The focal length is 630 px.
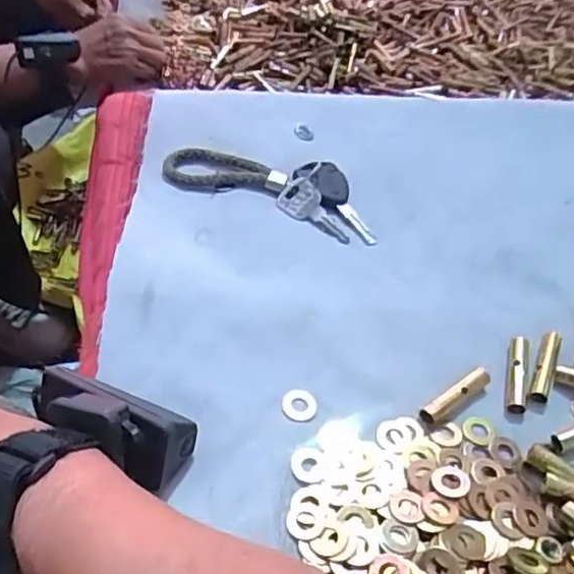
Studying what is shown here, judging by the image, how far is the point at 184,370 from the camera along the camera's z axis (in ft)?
1.002

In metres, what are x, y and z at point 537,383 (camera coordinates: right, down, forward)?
(0.129, 0.050, 0.326)

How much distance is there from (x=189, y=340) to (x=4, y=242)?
21.76 inches

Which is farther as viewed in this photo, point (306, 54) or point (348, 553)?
point (306, 54)

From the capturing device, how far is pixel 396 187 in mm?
419

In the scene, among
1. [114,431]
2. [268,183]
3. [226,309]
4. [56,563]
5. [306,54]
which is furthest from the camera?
[306,54]

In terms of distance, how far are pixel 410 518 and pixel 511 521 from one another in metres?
0.047

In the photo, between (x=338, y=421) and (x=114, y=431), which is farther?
(x=338, y=421)

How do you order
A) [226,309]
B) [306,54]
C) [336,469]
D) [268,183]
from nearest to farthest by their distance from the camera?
[336,469]
[226,309]
[268,183]
[306,54]

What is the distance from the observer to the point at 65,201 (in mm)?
1156

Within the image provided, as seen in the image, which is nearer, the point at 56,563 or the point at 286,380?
the point at 56,563

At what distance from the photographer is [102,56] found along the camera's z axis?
831mm

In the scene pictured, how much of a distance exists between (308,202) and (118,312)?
144 millimetres

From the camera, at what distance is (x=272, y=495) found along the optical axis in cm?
27.4

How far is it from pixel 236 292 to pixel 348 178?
0.132m

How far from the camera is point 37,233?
1138mm

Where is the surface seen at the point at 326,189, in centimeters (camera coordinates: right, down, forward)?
(2.4, -6.0, 40.6)

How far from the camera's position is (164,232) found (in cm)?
36.5

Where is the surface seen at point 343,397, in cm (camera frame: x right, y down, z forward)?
(2.8, 5.6, 31.2)

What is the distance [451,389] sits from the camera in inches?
12.41

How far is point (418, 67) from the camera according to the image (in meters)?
0.830

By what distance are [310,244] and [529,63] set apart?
0.657 metres

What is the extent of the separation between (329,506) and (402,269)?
0.155 m
